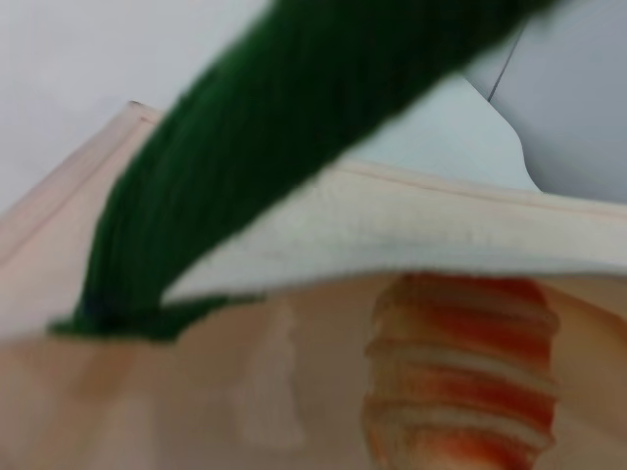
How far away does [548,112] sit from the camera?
43.5 cm

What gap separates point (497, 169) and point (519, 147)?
0.127 ft

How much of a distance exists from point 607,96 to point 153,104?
0.298 meters

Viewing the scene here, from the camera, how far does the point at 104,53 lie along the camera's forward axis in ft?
1.402

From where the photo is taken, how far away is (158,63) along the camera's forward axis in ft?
1.412

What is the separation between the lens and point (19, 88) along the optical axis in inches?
15.27

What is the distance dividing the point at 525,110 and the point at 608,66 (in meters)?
0.076

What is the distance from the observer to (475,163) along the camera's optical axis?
1.364 feet

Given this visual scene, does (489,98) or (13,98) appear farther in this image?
(489,98)

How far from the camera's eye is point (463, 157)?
0.419 m

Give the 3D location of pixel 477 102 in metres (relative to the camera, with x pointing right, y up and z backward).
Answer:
(0.124, 0.105, -0.468)

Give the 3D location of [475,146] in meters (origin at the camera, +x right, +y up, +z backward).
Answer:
(0.112, 0.065, -0.429)

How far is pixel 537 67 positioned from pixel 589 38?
4.7cm

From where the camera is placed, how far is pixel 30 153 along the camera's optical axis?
351mm

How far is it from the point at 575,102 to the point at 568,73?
0.021 meters

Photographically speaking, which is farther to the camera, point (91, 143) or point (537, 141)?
point (537, 141)

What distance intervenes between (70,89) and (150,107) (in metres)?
0.053

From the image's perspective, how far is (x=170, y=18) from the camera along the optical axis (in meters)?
0.472

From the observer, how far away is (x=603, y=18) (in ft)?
1.254

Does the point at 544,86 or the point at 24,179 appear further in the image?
the point at 544,86

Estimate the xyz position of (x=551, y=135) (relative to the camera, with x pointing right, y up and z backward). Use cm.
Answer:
(16.9, 7.4, -43.7)
